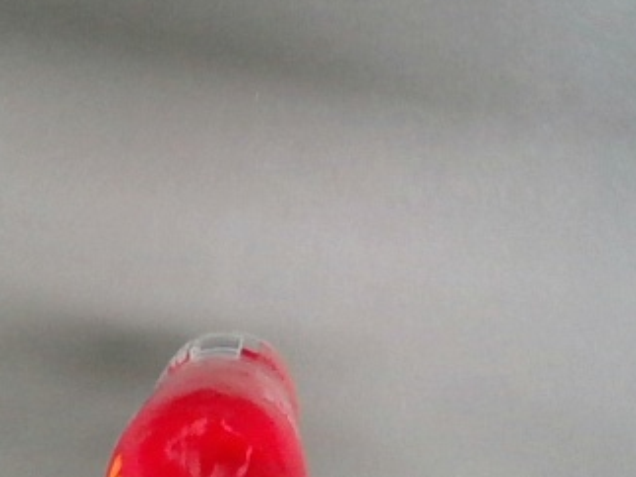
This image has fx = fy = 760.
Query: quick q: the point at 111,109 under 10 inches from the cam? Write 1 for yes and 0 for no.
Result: 0
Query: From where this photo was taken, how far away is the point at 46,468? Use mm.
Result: I'd say 484 millimetres.
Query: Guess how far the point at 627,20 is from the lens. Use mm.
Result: 504 millimetres.
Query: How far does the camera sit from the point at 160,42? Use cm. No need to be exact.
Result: Maybe 47 centimetres.
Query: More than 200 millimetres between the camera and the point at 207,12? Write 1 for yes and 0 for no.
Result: 1
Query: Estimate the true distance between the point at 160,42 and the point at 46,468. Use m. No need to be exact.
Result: That's roughly 0.29 metres.
